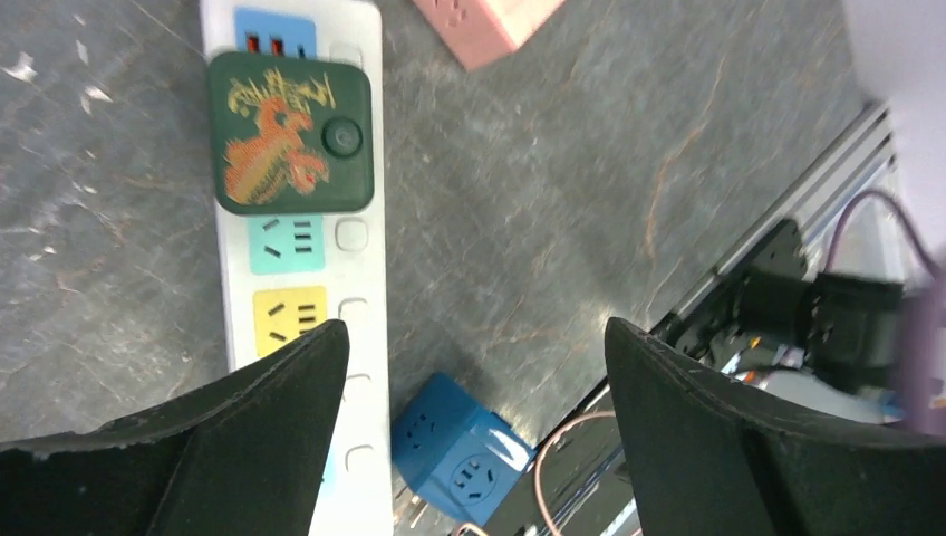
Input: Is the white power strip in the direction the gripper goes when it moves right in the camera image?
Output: no
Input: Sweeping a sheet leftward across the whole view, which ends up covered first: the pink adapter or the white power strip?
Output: the pink adapter
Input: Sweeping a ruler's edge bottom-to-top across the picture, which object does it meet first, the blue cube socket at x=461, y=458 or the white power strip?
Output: the blue cube socket
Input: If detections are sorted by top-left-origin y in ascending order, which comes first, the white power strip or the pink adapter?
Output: the pink adapter
